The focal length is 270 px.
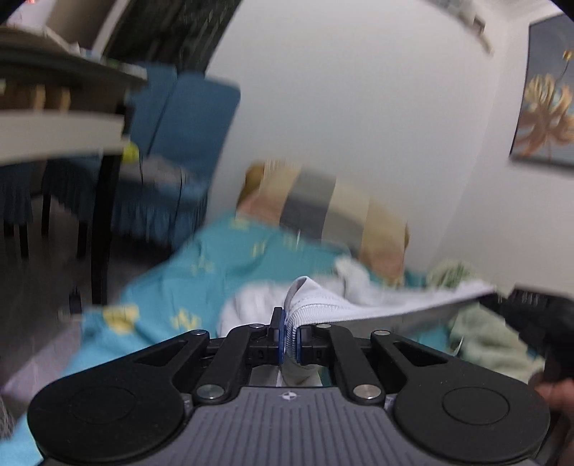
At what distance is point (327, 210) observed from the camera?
1.064m

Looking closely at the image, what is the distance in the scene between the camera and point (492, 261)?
944mm

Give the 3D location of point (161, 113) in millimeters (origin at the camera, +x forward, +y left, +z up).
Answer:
(1098, 637, 678)

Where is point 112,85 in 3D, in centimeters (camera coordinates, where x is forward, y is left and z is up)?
(47.3, 45.4, 42.1)

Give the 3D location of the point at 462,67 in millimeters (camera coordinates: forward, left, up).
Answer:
(1035, -997, 1053)

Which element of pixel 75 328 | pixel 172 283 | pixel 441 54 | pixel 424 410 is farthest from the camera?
pixel 441 54

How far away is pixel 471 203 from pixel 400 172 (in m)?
0.446

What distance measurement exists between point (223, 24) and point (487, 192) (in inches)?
65.91

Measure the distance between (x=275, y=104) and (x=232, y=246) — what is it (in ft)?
2.838

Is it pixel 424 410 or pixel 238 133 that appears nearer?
pixel 424 410

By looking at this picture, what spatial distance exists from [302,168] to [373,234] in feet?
1.392

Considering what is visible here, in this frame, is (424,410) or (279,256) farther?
(279,256)

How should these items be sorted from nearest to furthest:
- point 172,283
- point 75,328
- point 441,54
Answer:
1. point 172,283
2. point 75,328
3. point 441,54

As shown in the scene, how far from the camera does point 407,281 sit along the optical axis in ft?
3.355

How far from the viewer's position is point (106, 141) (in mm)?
504

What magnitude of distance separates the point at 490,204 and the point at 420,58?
864 millimetres

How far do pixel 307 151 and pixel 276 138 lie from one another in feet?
0.538

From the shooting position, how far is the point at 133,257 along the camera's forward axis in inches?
43.61

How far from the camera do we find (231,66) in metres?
1.120

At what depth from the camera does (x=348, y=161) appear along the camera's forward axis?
1.257 m

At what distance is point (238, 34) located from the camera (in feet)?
3.449

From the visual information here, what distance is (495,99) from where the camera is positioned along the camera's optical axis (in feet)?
3.456

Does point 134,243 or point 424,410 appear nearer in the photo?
point 424,410
